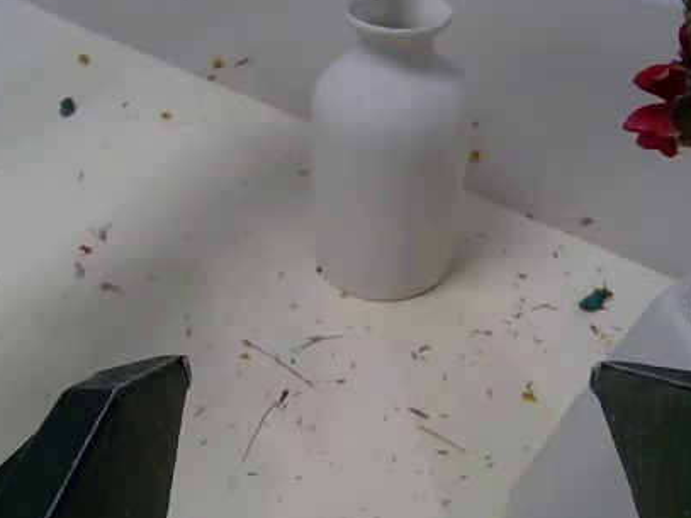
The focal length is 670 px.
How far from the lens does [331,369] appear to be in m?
0.321

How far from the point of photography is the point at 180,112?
0.505 meters

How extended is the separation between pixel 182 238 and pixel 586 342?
23.0 centimetres

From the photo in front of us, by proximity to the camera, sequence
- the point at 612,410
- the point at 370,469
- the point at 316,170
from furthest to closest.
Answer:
the point at 316,170
the point at 370,469
the point at 612,410

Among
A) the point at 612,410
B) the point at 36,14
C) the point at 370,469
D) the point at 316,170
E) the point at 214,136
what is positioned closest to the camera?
the point at 612,410

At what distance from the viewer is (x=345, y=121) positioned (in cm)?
30.4

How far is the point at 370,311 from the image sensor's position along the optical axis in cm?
35.3

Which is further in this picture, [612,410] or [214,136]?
[214,136]

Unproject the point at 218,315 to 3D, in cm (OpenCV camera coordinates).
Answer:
(-6.6, 2.9, 34.7)

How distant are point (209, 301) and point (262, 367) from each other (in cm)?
5.5

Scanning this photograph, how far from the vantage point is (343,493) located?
26.9 centimetres

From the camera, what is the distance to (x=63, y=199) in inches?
16.55

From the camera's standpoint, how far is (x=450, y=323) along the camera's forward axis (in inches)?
13.66

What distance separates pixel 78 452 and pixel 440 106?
261 millimetres

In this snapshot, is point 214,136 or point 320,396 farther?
point 214,136

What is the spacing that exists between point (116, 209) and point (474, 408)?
0.249 metres

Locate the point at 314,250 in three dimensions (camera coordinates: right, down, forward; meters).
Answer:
(-0.017, -0.005, 0.388)

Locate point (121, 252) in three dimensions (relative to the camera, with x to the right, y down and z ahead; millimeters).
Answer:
(-128, -4, 383)

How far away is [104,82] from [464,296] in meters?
0.351

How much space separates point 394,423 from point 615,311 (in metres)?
0.141

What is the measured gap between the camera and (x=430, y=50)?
29.8 centimetres

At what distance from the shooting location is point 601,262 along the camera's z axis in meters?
0.385

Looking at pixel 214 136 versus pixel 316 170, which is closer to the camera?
pixel 316 170
